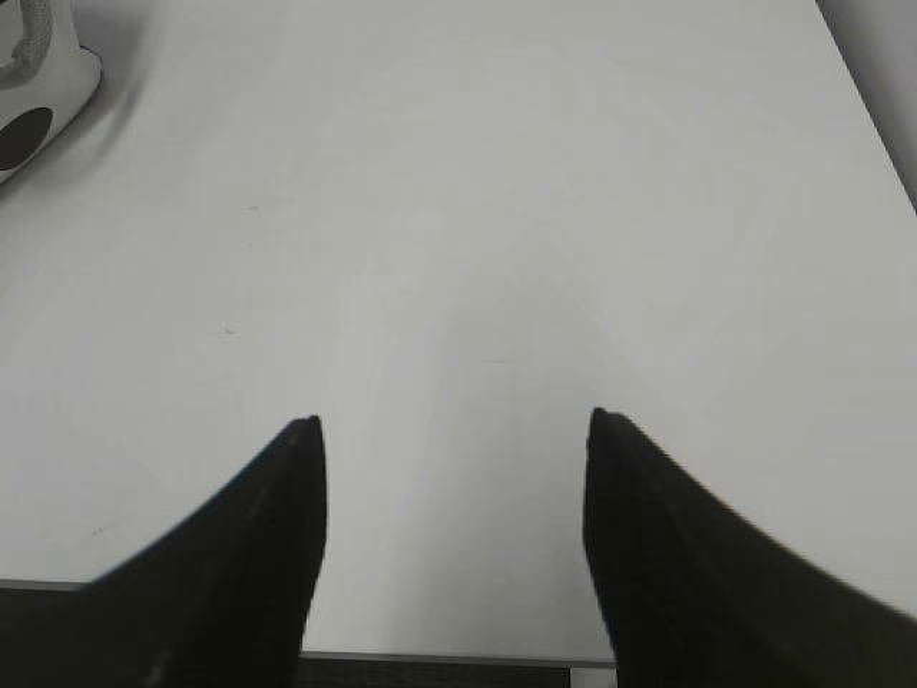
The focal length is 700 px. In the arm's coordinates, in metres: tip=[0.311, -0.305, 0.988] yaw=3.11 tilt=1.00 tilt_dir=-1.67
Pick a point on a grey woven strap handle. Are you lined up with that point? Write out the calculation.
Grey woven strap handle: at (30, 53)
Going straight down, the gripper lands at: (397, 653)
Error right in the picture ≈ -0.221 m
Error up in the picture ≈ 0.308 m
Picture right, in the arm's axes = (cos(yaw), sin(yaw)) = (cos(3.11), sin(3.11)) = (-1.000, 0.032)
Picture up, in the arm's axes = (-sin(yaw), cos(yaw)) = (-0.032, -1.000)
Move = error right * picture right + error up * picture up = -0.221 * (-1.000, 0.032) + 0.308 * (-0.032, -1.000) = (0.211, -0.315) m
Goal = tip + move = (0.311, -0.305) + (0.211, -0.315) = (0.522, -0.620) m
Distance to move = sqrt(0.211^2 + (-0.315)^2) = 0.379 m
Lined up (within 0.02 m)? 0.379 >= 0.02, so no
